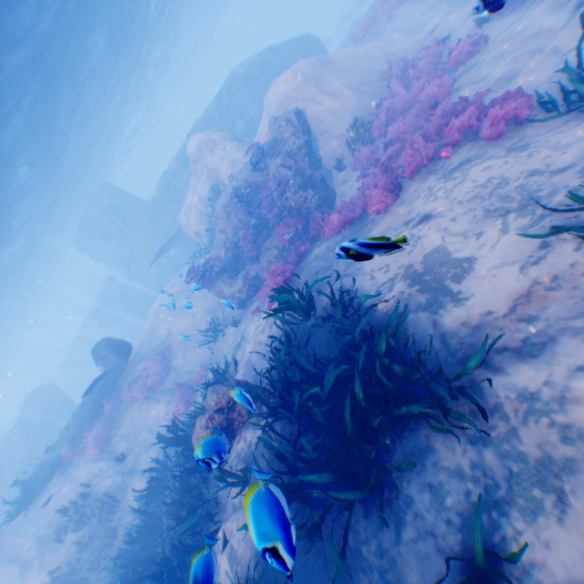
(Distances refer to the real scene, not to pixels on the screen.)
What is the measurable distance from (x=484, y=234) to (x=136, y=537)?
11.6 metres

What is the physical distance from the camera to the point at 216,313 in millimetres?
15648

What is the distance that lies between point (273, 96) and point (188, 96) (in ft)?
191

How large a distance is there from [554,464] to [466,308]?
7.66 ft

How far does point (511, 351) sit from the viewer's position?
418 centimetres

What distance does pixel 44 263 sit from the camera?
116 ft

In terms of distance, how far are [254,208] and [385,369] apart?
9990 millimetres

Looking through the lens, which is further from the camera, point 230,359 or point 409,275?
point 230,359

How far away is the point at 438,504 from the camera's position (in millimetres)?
3889

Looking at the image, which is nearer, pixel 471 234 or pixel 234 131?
pixel 471 234

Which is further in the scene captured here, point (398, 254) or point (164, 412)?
point (164, 412)

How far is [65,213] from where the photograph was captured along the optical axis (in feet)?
102

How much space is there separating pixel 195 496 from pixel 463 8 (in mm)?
19481

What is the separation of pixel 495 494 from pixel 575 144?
19.5 feet

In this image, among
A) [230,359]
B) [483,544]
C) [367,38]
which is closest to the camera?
[483,544]

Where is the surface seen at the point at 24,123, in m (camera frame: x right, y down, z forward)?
(-14.06, -8.84, 15.33)

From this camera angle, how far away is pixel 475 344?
4.55 metres

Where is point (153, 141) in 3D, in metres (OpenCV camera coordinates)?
(-25.67, -27.87, 54.22)

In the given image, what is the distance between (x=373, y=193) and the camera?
7.88 metres

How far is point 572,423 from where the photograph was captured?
338 cm

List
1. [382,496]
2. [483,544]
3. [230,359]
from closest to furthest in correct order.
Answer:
[483,544], [382,496], [230,359]

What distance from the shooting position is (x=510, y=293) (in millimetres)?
4594

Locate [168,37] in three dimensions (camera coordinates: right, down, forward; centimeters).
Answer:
(-1170, -2404, 2762)
